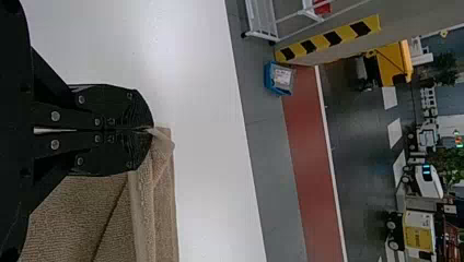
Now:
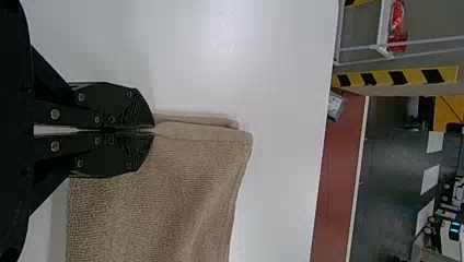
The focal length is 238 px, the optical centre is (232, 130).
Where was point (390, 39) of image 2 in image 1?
[314, 1]
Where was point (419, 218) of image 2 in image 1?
[395, 171]
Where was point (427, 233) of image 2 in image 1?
[405, 181]
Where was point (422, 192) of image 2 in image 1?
[391, 147]
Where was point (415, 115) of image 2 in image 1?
[365, 77]
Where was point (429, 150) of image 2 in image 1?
[386, 106]
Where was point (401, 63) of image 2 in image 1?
[331, 24]
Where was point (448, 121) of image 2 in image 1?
[392, 74]
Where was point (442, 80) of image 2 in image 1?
[369, 30]
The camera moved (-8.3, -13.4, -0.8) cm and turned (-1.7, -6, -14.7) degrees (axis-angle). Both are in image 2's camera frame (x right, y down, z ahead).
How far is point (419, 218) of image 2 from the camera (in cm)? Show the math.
Match in image 1: (395, 171)
Lens distortion: small
With the camera's turn undone = (395, 171) rotated by (1.7, 6, 14.7) degrees = (416, 213)
Disparity in y = 213 - 218 = -5 px, too small to triangulate
Estimated depth ≈ 539.5 cm
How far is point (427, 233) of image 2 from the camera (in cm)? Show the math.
Match in image 1: (405, 181)
Lens distortion: small
With the camera's turn undone = (405, 181) rotated by (1.7, 6, 14.7) degrees = (424, 226)
Disparity in y = 226 - 233 = -7 px, too small to triangulate
Estimated depth ≈ 566.6 cm
